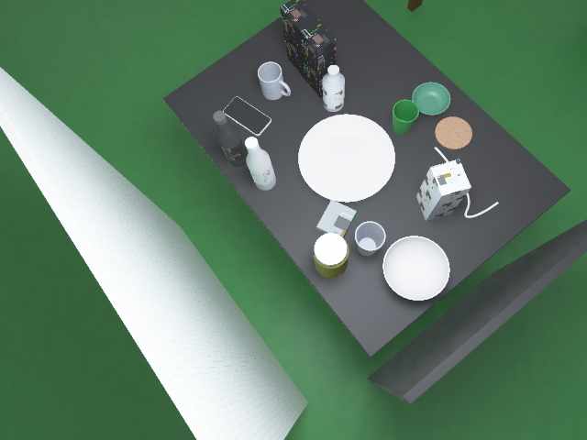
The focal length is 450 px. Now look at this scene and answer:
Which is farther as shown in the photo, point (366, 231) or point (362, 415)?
point (362, 415)

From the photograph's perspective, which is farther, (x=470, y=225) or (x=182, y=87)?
(x=182, y=87)

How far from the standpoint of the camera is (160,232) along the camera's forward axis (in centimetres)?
144.3

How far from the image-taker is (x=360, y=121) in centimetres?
129.6

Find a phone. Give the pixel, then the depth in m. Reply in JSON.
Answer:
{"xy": [247, 115], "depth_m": 1.338}

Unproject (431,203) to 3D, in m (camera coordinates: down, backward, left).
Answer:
(-0.042, -1.113, -0.338)

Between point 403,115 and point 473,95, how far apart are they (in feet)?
3.87

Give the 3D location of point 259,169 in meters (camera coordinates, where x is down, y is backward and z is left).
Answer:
(-0.127, -1.136, 0.086)

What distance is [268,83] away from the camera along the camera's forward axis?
4.195ft

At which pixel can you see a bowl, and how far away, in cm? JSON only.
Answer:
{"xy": [415, 268], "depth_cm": 116.6}

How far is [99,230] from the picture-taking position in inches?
31.51

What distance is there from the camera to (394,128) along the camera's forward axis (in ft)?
4.17

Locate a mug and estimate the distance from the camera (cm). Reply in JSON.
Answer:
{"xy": [273, 87], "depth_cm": 129.7}

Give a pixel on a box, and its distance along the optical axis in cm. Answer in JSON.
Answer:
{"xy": [307, 43], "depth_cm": 117.1}

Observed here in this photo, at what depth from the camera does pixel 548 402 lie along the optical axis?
181.3 cm

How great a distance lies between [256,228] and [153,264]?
3.719 ft

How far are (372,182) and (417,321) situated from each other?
3.104 ft

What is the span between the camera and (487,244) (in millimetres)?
1173

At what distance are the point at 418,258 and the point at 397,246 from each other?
7.1 cm

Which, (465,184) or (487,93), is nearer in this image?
(465,184)

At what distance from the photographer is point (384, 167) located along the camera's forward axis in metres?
1.25
